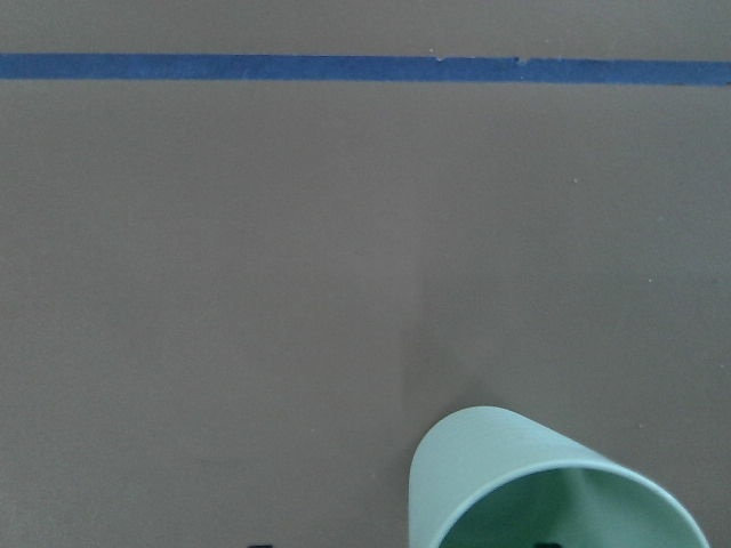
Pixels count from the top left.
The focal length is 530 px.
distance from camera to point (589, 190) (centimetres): 20.9
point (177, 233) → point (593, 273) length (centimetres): 16.3
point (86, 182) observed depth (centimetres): 20.1
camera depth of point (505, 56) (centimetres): 20.7
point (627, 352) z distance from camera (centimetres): 21.2
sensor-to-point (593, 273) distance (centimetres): 21.0
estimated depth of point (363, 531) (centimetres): 20.9
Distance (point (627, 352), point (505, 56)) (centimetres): 12.6
